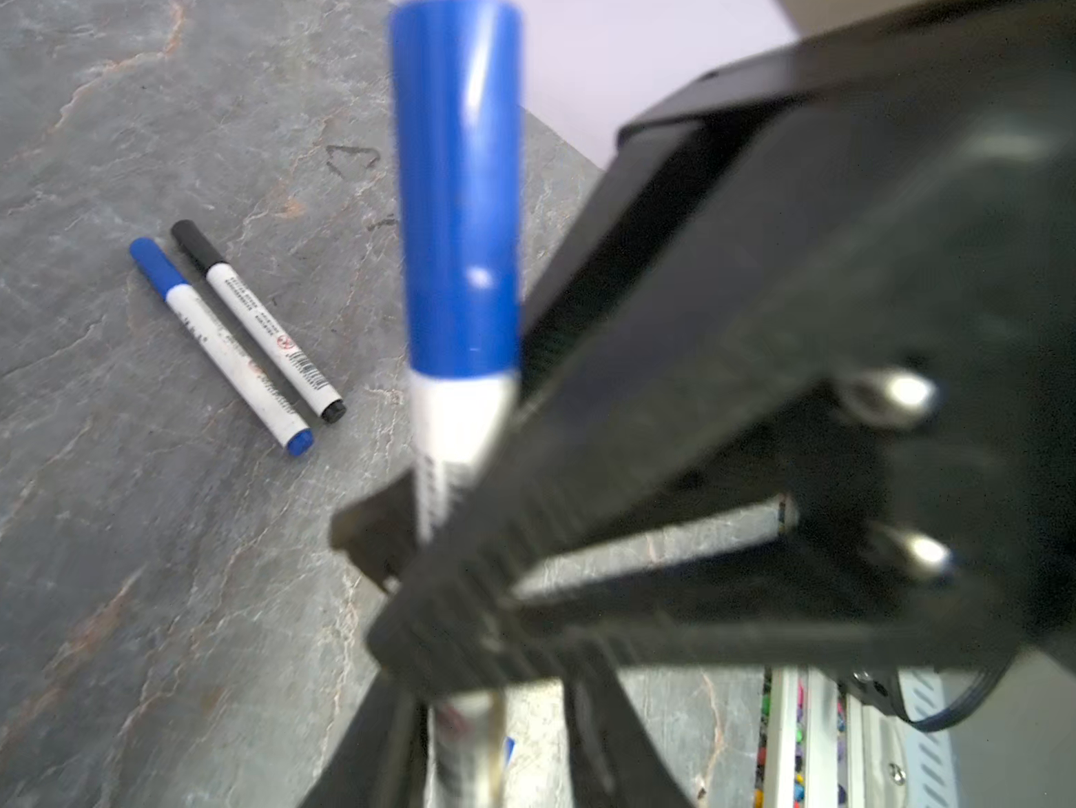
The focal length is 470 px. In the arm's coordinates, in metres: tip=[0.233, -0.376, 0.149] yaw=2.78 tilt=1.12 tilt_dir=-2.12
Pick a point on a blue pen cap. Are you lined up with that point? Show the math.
Blue pen cap: at (455, 36)
Going straight down, the gripper lands at: (480, 657)
Offset right in the image ≈ -0.033 m
Offset up in the image ≈ 0.038 m
Image right, in the arm's axes = (cos(yaw), sin(yaw)) = (cos(2.78), sin(2.78)) = (-0.935, 0.354)
Image up, in the arm's axes = (-sin(yaw), cos(yaw)) = (-0.354, -0.935)
Move = offset right × image right + offset up × image up = -0.033 × (-0.935, 0.354) + 0.038 × (-0.354, -0.935) = (0.017, -0.047) m
Target = tip + move = (0.233, -0.376) + (0.017, -0.047) = (0.250, -0.423) m
Length of the move = √(0.017² + (-0.047)²) = 0.050 m
Lined up (within 0.02 m)? 0.050 ≥ 0.02, so no
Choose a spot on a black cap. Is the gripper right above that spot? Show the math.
Black cap: at (193, 243)
Going straight down, the gripper lands at: (480, 657)
Offset right in the image ≈ -0.125 m
Offset up in the image ≈ 0.198 m
Image right, in the arm's axes = (cos(yaw), sin(yaw)) = (cos(2.78), sin(2.78)) = (-0.935, 0.354)
Image up, in the arm's axes = (-sin(yaw), cos(yaw)) = (-0.354, -0.935)
Move = offset right × image right + offset up × image up = -0.125 × (-0.935, 0.354) + 0.198 × (-0.354, -0.935) = (0.047, -0.229) m
Target = tip + move = (0.233, -0.376) + (0.047, -0.229) = (0.280, -0.605) m
Length of the move = √(0.047² + (-0.229)²) = 0.234 m
Lined up (within 0.02 m)? 0.234 ≥ 0.02, so no
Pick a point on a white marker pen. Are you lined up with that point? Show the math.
White marker pen: at (276, 413)
Going straight down, the gripper lands at: (480, 657)
Offset right in the image ≈ -0.062 m
Offset up in the image ≈ 0.110 m
Image right, in the arm's axes = (cos(yaw), sin(yaw)) = (cos(2.78), sin(2.78)) = (-0.935, 0.354)
Image up, in the arm's axes = (-sin(yaw), cos(yaw)) = (-0.354, -0.935)
Move = offset right × image right + offset up × image up = -0.062 × (-0.935, 0.354) + 0.110 × (-0.354, -0.935) = (0.019, -0.125) m
Target = tip + move = (0.233, -0.376) + (0.019, -0.125) = (0.252, -0.501) m
Length of the move = √(0.019² + (-0.125)²) = 0.126 m
Lined up (within 0.02 m)? 0.126 ≥ 0.02, so no
